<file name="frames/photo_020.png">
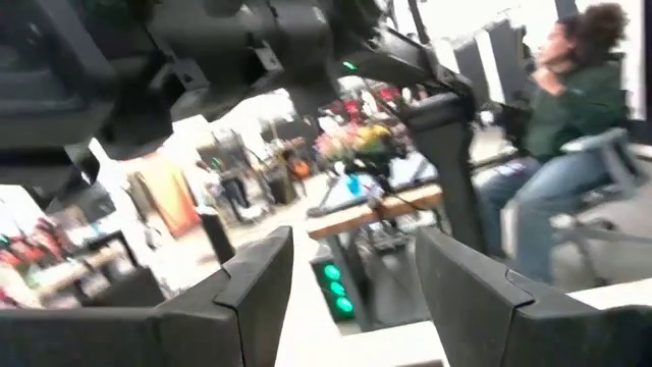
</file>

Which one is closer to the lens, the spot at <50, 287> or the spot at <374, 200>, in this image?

The spot at <374, 200>.

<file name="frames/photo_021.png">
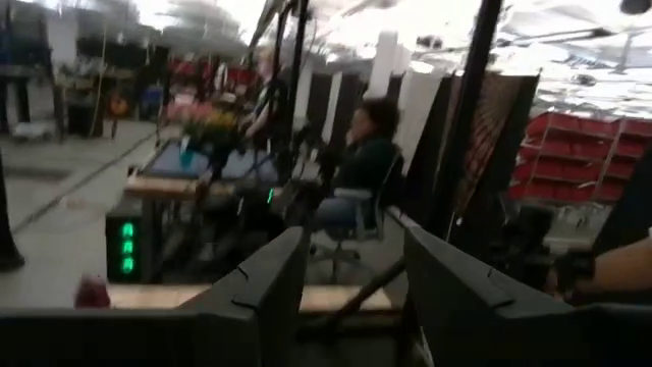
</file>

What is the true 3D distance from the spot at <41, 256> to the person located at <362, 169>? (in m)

2.31 m.

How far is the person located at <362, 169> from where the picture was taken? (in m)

2.21 m.

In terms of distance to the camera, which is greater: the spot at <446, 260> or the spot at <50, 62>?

The spot at <50, 62>.

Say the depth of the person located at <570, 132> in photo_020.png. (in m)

1.55 m.

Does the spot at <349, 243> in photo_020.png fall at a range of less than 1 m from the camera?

No.

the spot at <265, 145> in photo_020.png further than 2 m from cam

Yes.

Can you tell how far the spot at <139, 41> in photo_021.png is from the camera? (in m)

4.90 m.

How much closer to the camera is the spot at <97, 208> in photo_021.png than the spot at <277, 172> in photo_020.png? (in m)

2.72 m.

